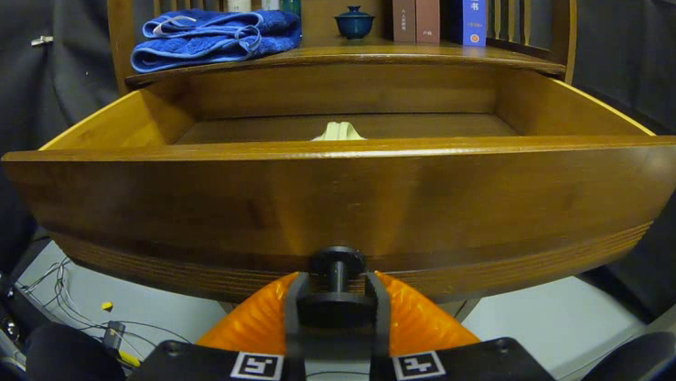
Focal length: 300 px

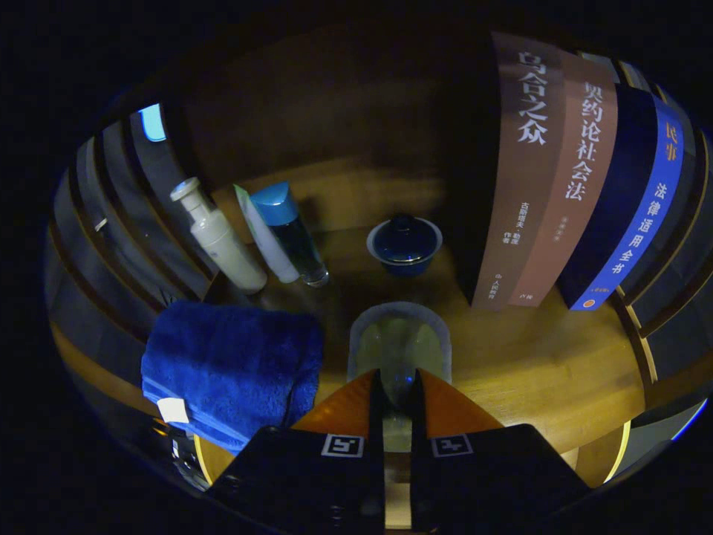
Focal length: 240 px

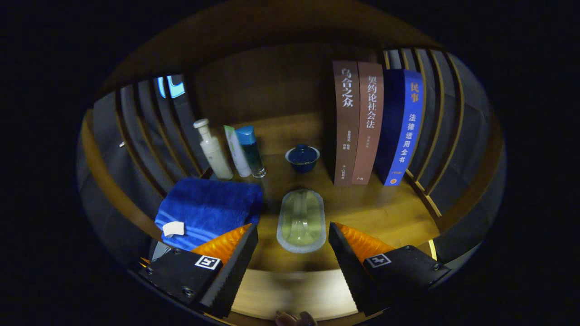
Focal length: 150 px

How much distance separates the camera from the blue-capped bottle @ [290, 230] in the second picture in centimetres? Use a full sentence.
In camera coordinates, the blue-capped bottle @ [290, 230] in the second picture has a depth of 21.4 cm.

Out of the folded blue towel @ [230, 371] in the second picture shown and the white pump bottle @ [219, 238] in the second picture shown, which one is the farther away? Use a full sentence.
Comparing how far the folded blue towel @ [230, 371] in the second picture shown and the white pump bottle @ [219, 238] in the second picture shown are from the camera, the farther is the white pump bottle.

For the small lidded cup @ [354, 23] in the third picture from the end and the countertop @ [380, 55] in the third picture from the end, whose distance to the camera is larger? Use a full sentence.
As for the small lidded cup @ [354, 23] in the third picture from the end and the countertop @ [380, 55] in the third picture from the end, the farther away is the small lidded cup.

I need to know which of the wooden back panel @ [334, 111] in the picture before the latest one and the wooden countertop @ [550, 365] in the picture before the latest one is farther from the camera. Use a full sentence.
Of the wooden back panel @ [334, 111] in the picture before the latest one and the wooden countertop @ [550, 365] in the picture before the latest one, the camera is farther from the wooden back panel.

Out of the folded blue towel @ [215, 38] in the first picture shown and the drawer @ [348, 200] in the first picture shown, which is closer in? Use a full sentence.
Between the folded blue towel @ [215, 38] in the first picture shown and the drawer @ [348, 200] in the first picture shown, the one closer to the camera is the drawer.

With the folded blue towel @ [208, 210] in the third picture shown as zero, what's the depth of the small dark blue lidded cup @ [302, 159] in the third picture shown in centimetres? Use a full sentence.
From the camera, the small dark blue lidded cup @ [302, 159] in the third picture shown is more distant than the folded blue towel @ [208, 210] in the third picture shown by 11.1 cm.

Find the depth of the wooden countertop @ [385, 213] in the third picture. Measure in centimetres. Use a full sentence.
Looking through the camera, the wooden countertop @ [385, 213] in the third picture is about 21.6 cm away.

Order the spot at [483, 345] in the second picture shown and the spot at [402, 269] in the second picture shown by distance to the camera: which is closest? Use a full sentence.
Between the spot at [483, 345] in the second picture shown and the spot at [402, 269] in the second picture shown, the one more in the foreground is the spot at [483, 345] in the second picture shown.

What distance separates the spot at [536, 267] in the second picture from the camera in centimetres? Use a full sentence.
Judging by eye, the spot at [536, 267] in the second picture is 15.2 cm from the camera.

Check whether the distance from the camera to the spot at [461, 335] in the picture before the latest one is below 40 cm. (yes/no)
Yes.

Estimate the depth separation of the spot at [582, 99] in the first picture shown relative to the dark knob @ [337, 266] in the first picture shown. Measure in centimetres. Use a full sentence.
The depth of the spot at [582, 99] in the first picture shown exceeds that of the dark knob @ [337, 266] in the first picture shown by 7.6 cm.

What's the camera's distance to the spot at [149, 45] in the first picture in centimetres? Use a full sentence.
The image puts the spot at [149, 45] in the first picture at a depth of 24.9 cm.

